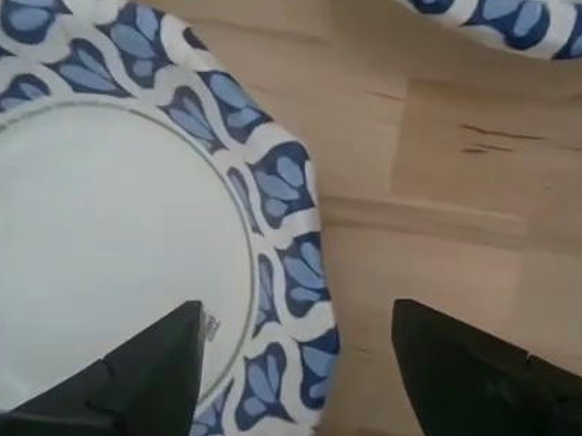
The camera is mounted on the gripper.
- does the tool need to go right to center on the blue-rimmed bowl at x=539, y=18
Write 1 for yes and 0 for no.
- 1
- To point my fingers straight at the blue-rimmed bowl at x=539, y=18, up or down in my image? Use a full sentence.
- For the jaws to point directly at the blue-rimmed bowl at x=539, y=18, the camera frame direction is up.
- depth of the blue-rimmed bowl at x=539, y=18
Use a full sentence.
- Relative to the camera, the blue-rimmed bowl at x=539, y=18 sits at a depth of 4.9 inches.
